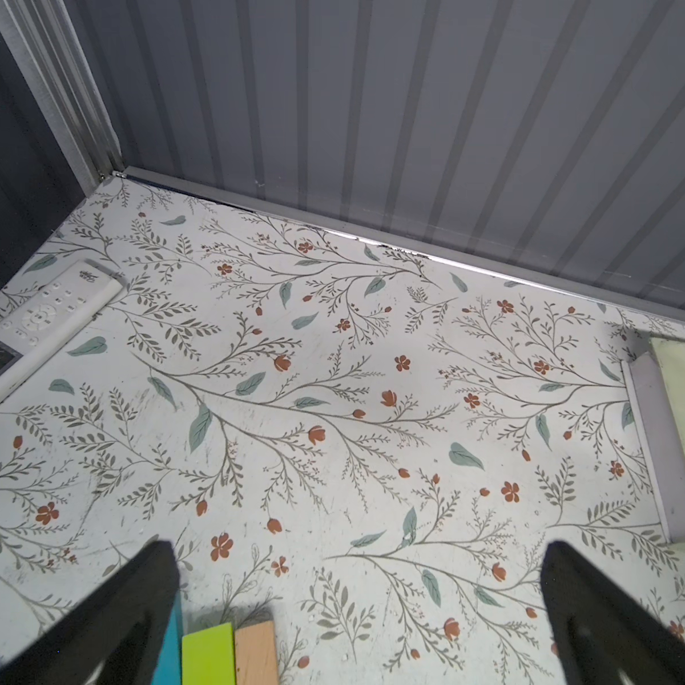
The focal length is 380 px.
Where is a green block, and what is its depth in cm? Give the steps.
Pixel: (210, 645)
Endpoints: (182, 654), (234, 654)
Size in the image = 234 - 182 = 52 px
Real size ~ 3.2 cm
Depth = focal length * real size / size in the image = 380 * 3.2 / 52 = 23.4 cm
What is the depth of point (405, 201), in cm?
46.9
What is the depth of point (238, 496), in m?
0.300
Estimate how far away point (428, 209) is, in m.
0.471
